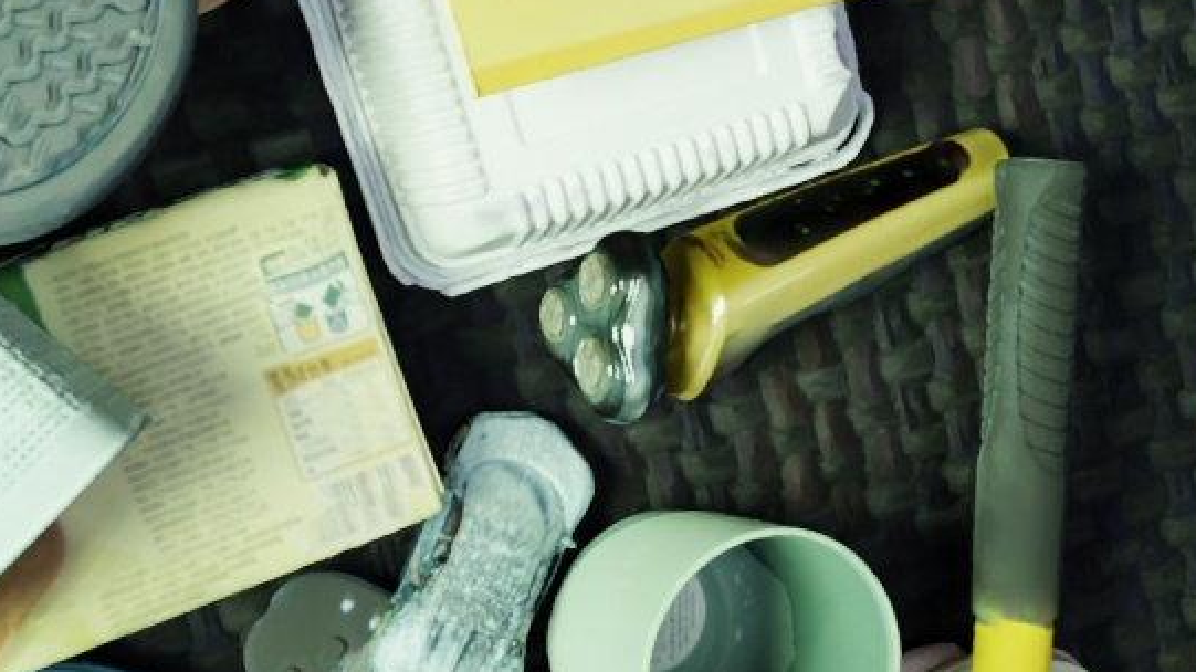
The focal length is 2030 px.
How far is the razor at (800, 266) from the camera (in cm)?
67.0
